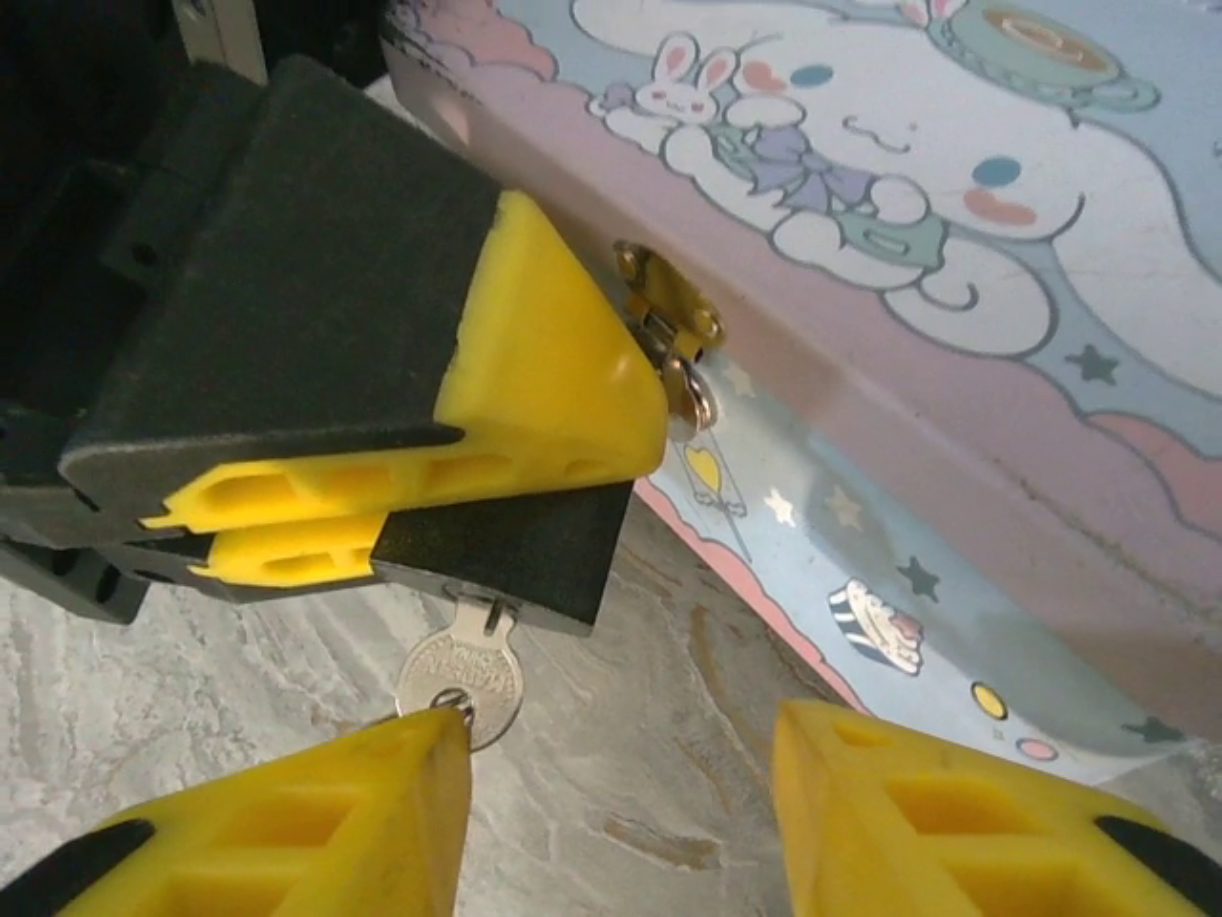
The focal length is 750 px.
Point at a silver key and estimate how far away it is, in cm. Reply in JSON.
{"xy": [461, 681], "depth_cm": 9.8}
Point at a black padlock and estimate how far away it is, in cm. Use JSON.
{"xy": [518, 545], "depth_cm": 10.1}
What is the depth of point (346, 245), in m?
0.086
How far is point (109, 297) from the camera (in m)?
0.085
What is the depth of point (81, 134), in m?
0.086
